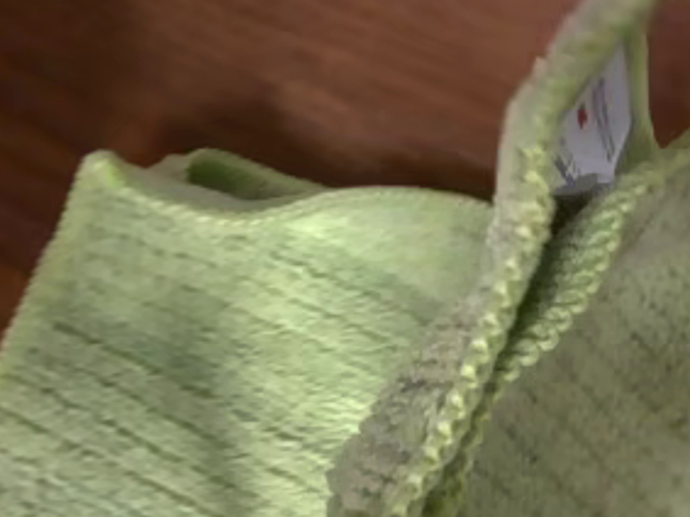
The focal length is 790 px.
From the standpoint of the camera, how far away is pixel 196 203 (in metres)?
0.181

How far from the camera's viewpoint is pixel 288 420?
0.177 metres

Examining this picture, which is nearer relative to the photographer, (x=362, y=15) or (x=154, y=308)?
(x=154, y=308)

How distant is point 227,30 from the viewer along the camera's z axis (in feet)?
0.690

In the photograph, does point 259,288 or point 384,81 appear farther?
point 384,81

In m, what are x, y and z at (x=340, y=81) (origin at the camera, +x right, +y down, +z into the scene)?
(-0.001, -0.045, 0.206)

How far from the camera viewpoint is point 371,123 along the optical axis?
0.204 meters

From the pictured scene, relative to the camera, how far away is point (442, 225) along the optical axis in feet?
0.579

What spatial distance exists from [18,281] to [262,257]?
2.56 inches

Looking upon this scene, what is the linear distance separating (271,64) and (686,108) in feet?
0.350

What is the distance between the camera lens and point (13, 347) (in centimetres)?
18.3

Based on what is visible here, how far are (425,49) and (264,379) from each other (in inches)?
3.71

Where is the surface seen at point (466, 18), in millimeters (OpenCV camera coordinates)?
(32, -62, 208)

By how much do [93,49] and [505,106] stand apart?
0.107 m

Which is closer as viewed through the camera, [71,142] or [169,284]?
[169,284]

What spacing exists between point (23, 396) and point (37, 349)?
0.011 m

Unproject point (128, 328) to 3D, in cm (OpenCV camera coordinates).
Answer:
(-4.9, 1.6, 18.1)

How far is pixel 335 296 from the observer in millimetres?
179

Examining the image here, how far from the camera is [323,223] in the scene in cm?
17.9

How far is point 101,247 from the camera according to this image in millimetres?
182

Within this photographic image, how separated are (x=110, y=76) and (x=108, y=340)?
71 millimetres
